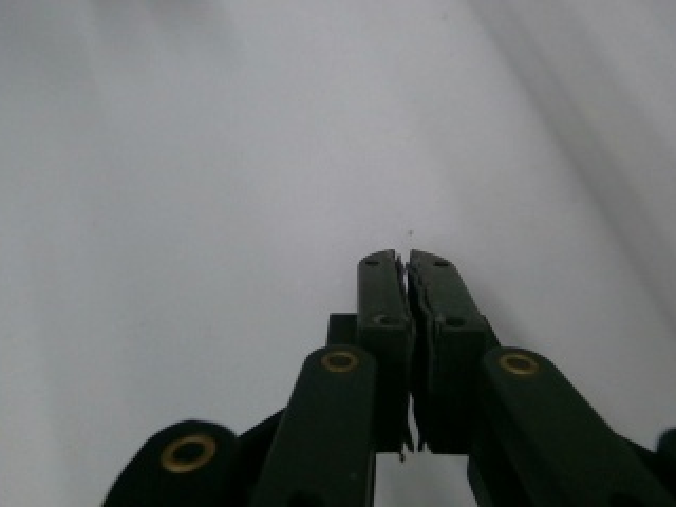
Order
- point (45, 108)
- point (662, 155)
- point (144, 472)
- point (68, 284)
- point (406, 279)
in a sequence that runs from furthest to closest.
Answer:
1. point (45, 108)
2. point (68, 284)
3. point (662, 155)
4. point (406, 279)
5. point (144, 472)

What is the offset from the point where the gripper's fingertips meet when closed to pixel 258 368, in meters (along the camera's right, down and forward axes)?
(-0.035, 0.025, 0.014)

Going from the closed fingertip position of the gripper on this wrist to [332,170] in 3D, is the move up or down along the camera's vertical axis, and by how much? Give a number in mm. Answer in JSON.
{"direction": "up", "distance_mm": 32}

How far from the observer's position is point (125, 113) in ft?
0.519

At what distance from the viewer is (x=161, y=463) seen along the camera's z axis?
5.4cm

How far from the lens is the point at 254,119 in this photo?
0.487 feet

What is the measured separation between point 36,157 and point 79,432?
0.093 m

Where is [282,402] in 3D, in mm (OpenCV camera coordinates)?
(-15, 40, 123)

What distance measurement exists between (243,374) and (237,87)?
0.303 ft

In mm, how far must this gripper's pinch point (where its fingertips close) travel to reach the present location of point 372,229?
24

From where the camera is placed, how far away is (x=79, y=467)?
0.419 ft

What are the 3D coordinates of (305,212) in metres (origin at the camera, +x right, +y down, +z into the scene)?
(-0.009, -0.012, 0.136)

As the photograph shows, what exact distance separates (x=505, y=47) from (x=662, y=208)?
2.59 inches

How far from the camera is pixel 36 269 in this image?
147mm

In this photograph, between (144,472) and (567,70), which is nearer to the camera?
(144,472)

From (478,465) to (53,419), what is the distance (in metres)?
0.120

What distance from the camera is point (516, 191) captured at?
4.99 inches

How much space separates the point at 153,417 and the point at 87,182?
79 millimetres

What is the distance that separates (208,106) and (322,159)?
4.5cm

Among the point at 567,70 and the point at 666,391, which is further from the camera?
the point at 567,70

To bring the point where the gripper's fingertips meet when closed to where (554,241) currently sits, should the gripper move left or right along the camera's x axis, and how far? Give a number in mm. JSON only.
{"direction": "right", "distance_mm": 45}

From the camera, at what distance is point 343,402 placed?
0.061 metres

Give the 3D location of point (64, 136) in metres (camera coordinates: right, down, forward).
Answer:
(-0.093, -0.040, 0.160)

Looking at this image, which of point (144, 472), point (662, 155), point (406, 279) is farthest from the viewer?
point (662, 155)

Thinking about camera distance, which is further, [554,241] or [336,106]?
[336,106]

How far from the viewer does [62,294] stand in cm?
14.3

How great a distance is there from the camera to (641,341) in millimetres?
111
